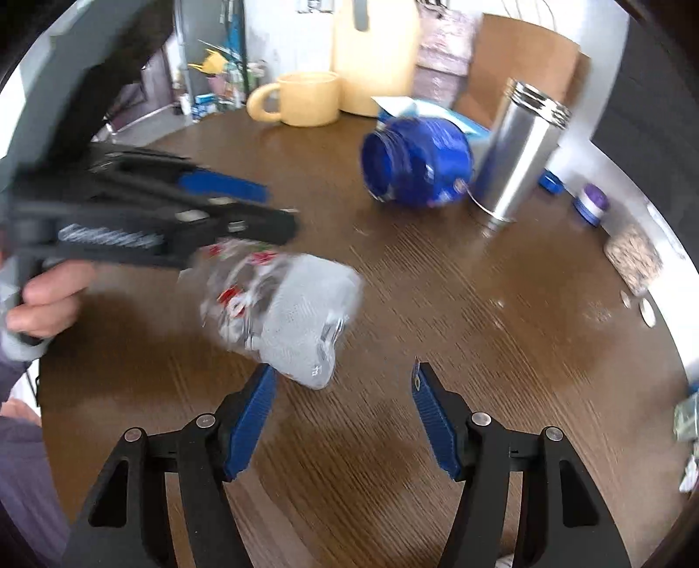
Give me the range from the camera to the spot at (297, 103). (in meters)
0.30m
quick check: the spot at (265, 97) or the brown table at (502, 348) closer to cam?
the brown table at (502, 348)
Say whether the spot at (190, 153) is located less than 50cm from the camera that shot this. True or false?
true
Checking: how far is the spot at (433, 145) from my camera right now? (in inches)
7in
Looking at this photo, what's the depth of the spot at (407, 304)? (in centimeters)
18cm
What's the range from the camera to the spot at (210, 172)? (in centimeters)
13cm
